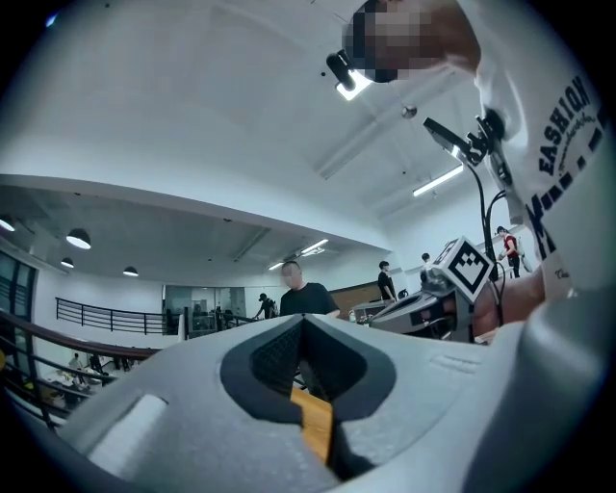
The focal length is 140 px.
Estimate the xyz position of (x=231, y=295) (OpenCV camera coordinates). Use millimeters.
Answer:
(-3571, 2397, 6333)

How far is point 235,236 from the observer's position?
4.701 meters

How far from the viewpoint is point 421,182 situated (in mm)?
3091

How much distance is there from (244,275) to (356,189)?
604.2 centimetres

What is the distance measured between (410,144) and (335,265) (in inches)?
191.47

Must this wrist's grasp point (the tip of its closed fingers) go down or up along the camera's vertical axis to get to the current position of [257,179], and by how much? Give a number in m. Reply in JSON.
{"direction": "up", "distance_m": 0.850}

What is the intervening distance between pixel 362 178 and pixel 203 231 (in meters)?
4.738

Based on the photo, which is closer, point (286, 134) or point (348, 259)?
point (286, 134)

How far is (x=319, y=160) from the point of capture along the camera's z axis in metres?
2.607

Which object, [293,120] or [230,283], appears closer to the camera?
[293,120]

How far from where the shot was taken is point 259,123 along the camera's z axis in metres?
1.791

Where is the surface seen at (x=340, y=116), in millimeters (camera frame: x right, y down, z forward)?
(540, -2053, 1835)

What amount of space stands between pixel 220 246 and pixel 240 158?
441.6cm

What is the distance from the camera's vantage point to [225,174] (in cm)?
135.0

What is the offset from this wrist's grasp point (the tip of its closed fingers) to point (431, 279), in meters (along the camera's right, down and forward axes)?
(0.186, 0.000, 0.072)

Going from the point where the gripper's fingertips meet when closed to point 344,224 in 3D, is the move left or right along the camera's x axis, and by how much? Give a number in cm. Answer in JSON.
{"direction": "right", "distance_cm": 67.6}

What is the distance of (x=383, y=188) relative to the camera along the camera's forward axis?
3.375 meters

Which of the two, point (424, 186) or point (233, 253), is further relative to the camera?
point (233, 253)

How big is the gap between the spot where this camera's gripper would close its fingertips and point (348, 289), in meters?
5.867

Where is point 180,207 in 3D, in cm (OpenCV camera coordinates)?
(-112.4, -33.7, 104.5)

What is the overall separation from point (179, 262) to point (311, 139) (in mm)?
6610

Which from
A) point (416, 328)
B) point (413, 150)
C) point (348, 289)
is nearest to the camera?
point (416, 328)

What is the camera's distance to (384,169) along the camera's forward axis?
2.818m

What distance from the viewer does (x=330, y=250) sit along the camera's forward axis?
17.614 feet

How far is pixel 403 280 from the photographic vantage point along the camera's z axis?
3905 millimetres

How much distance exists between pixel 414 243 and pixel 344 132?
11.807ft

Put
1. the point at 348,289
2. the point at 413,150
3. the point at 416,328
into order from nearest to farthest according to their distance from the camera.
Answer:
the point at 416,328
the point at 413,150
the point at 348,289
